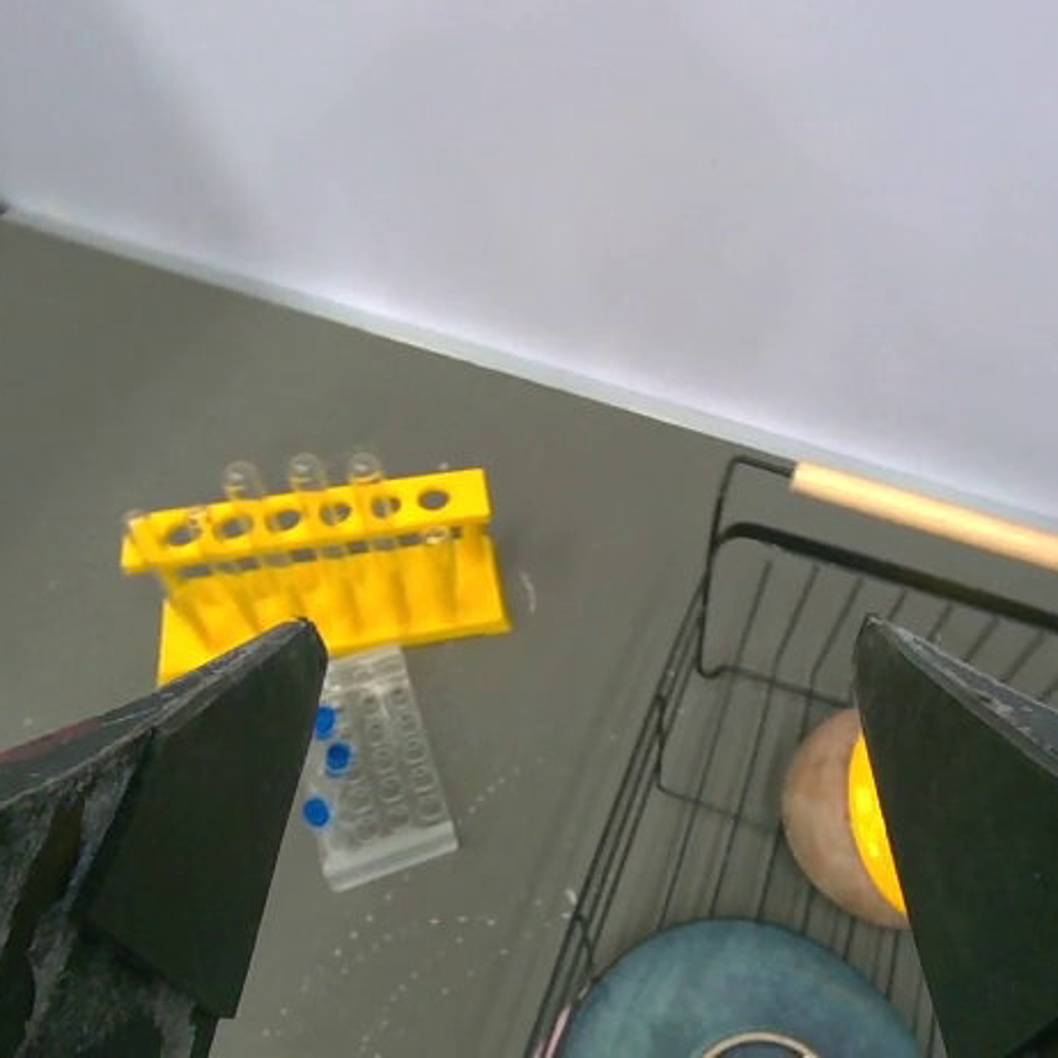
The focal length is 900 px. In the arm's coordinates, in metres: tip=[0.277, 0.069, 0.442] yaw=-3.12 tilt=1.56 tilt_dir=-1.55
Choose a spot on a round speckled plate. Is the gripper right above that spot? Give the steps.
Round speckled plate: pixel (705, 983)
Where the gripper would land: (545, 1054)
Offset right in the picture ≈ 0.080 m
Offset up in the picture ≈ 0.023 m
Picture right, in the arm's axes = (cos(yaw), sin(yaw)) = (cos(-3.12), sin(-3.12)) = (-1.000, -0.022)
Picture up, in the arm's axes = (-sin(yaw), cos(yaw)) = (0.022, -1.000)
Move = offset right × picture right + offset up × picture up = 0.080 × (-1.000, -0.022) + 0.023 × (0.022, -1.000) = (-0.079, -0.025) m
Target = tip + move = (0.277, 0.069) + (-0.079, -0.025) = (0.198, 0.044) m
Distance to move = √((-0.079)² + (-0.025)²) = 0.083 m
Lined up (within 0.02 m)? 0.083 ≥ 0.02, so no
